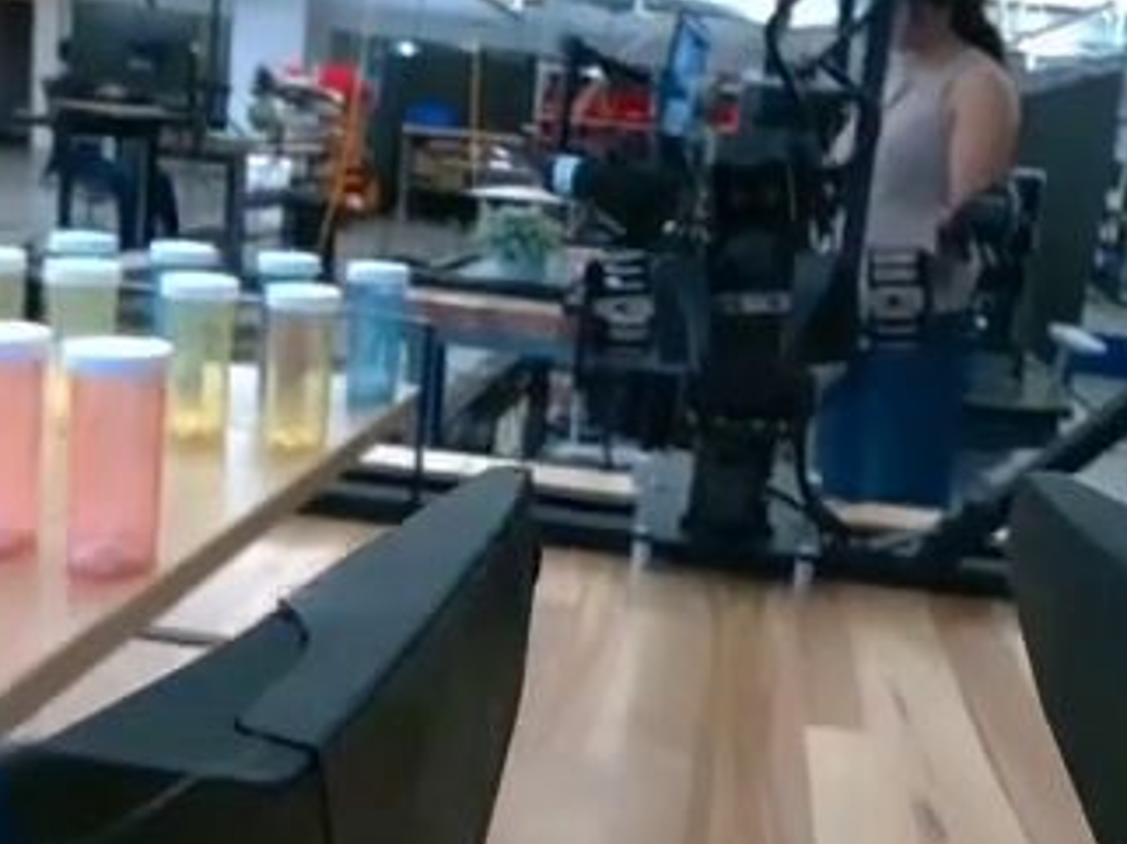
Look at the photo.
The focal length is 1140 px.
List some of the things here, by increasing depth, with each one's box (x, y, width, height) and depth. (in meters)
pink plastic vial: [63, 336, 109, 242], 0.289 m
yellow plastic vial: [161, 270, 81, 171], 0.416 m
yellow plastic vial: [42, 256, 80, 164], 0.417 m
yellow plastic vial: [259, 280, 84, 172], 0.418 m
clear blue plastic vial: [343, 259, 67, 151], 0.503 m
black monitor: [63, 0, 147, 109], 4.847 m

